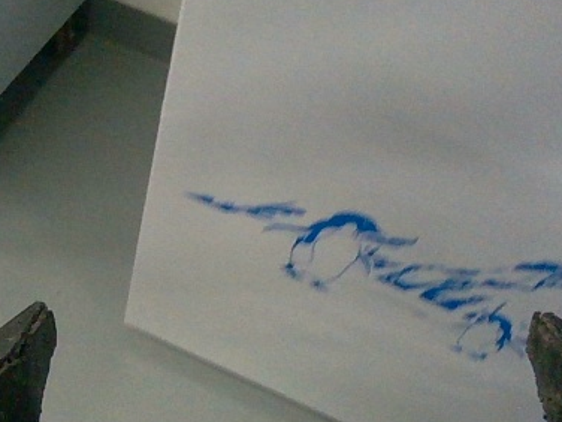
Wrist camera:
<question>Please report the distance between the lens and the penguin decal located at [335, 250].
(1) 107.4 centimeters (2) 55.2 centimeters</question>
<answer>(2)</answer>
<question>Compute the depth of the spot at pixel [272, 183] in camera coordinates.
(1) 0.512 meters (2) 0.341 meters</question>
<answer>(1)</answer>
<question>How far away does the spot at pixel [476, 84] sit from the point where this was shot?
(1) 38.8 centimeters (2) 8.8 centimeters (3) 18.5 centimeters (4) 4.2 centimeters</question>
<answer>(1)</answer>
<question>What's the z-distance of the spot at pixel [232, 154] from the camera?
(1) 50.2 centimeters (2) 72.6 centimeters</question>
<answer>(1)</answer>
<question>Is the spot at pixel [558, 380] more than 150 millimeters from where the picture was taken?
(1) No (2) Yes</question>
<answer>(1)</answer>
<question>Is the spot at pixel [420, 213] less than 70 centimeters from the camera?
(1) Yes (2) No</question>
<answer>(1)</answer>
